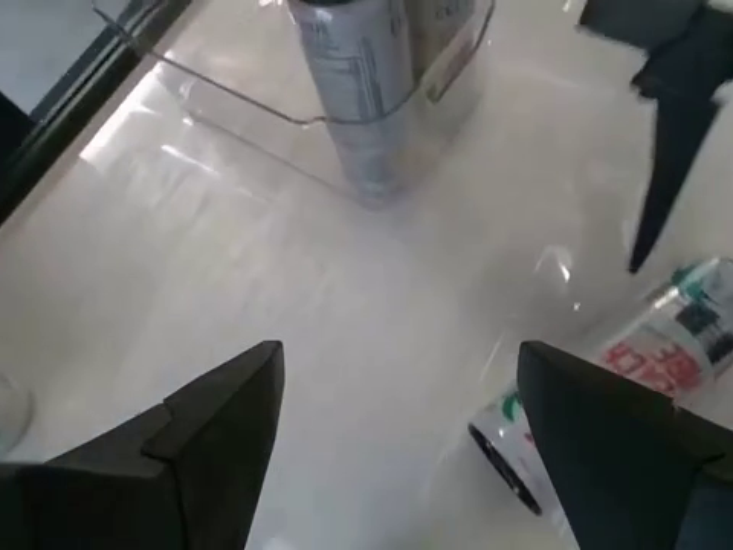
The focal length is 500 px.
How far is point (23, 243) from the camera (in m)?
0.394
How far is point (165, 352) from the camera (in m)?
0.337
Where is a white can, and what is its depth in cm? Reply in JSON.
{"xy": [351, 31], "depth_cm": 22.0}
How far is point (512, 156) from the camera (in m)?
0.349
